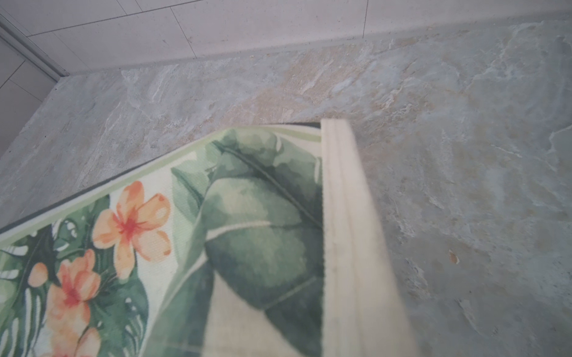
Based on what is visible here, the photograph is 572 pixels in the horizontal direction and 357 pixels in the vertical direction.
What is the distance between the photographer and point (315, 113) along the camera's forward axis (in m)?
0.290

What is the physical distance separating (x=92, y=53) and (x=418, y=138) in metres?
0.632

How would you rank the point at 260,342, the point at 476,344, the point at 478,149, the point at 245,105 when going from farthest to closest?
the point at 245,105 > the point at 478,149 > the point at 476,344 > the point at 260,342

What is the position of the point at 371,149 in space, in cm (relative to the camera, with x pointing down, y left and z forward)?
(-3.2, -10.1, 24.9)

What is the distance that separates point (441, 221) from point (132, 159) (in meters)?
0.428

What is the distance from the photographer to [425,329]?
16.7cm

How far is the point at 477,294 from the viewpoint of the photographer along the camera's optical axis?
0.559ft

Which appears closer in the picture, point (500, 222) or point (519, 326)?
point (519, 326)

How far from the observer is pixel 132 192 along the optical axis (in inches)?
5.21

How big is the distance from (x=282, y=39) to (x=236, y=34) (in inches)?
3.36

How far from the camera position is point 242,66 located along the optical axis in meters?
0.376

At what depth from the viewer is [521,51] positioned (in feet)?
0.873

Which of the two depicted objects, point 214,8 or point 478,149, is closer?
point 478,149

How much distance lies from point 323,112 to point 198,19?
28.1cm

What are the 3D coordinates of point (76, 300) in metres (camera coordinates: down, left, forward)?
(0.073, 0.134, 0.125)

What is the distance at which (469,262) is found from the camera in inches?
7.14

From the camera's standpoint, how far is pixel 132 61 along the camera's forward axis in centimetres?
44.1

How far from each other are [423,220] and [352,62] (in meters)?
0.234

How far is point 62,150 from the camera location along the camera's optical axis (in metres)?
0.383

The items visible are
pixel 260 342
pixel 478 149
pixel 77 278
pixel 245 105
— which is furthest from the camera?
pixel 245 105

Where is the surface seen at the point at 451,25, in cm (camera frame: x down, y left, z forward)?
(-20.6, -23.8, 31.0)

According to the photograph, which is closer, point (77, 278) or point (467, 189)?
point (77, 278)

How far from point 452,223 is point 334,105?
0.607 ft
